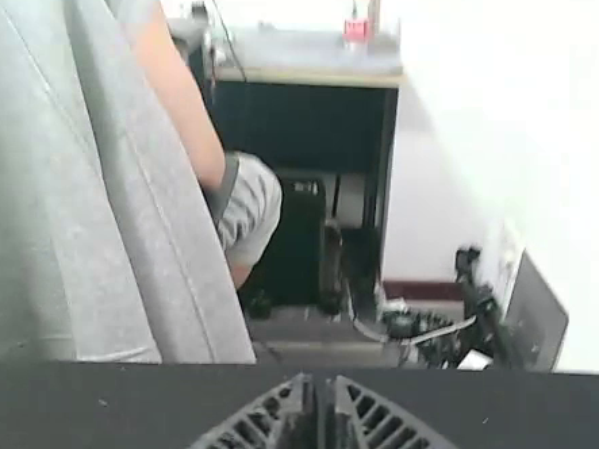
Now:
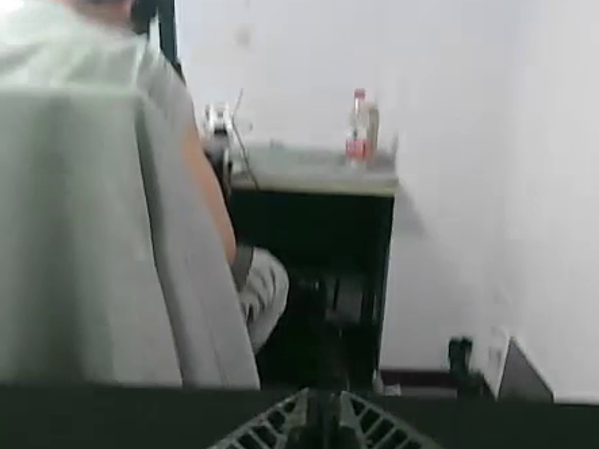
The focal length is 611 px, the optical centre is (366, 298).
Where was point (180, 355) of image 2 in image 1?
[146, 300]
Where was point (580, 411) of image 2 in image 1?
out of view
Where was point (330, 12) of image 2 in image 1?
out of view
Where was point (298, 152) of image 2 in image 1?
[290, 34]
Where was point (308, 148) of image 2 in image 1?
[302, 29]
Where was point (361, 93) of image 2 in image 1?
out of view
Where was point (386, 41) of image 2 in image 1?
out of view
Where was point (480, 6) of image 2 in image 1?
out of view
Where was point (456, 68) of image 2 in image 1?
out of view
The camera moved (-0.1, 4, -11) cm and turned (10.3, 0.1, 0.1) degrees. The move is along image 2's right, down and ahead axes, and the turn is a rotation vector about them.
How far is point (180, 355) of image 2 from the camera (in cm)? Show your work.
Match in image 1: (146, 300)
Lens distortion: small
Without the rotation = (146, 300) rotated by (-10.3, -0.1, -0.1) degrees = (141, 412)
Disparity in y = 412 - 355 = 57 px
Pixels from centre = 412 - 298 = 114 px
Depth = (focal length · move down - pixels from centre · move ahead) / disparity = (611 · 4 - 114 · (-11)) / 57 = (2444 - (-1254)) / 57 = 3698 / 57 = 64.9 cm
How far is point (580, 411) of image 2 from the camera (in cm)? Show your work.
Match in image 1: out of view, so can't triangulate
Estimated depth ≈ 47.5 cm
